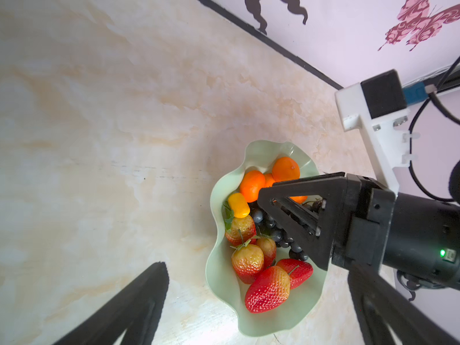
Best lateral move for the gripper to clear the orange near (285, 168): left.
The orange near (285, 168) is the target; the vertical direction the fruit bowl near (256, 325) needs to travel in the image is up.
